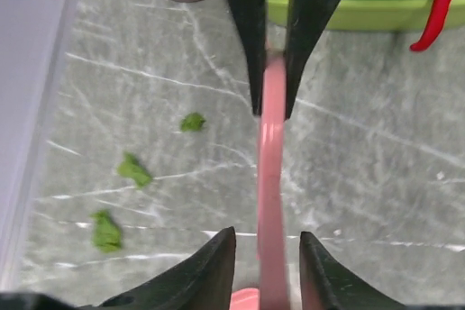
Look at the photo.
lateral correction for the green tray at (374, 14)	Right.
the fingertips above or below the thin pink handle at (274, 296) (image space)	Above.
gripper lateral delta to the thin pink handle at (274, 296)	Right by 0.4 cm.
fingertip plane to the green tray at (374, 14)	36.1 cm.
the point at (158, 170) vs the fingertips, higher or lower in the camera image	Higher.
